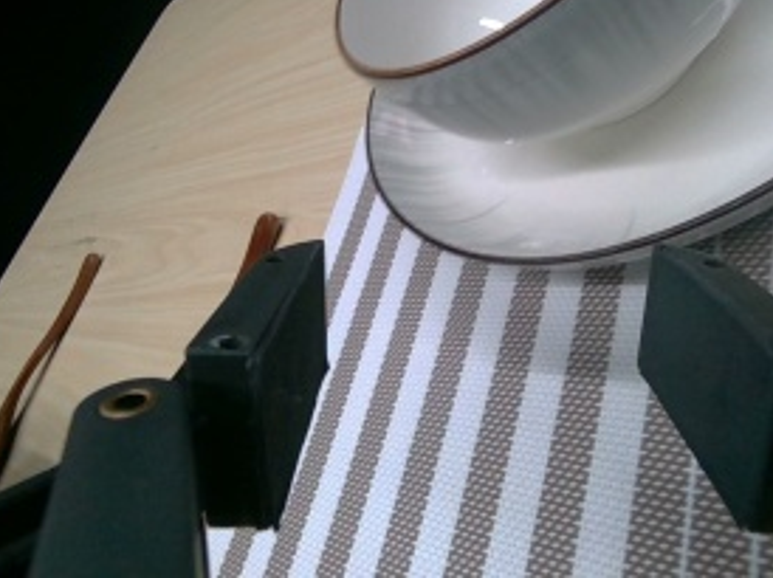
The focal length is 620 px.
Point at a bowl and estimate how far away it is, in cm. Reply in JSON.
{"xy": [531, 12], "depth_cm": 11.6}
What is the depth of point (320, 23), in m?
0.386
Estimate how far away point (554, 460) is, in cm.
15.1
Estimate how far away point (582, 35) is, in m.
0.119
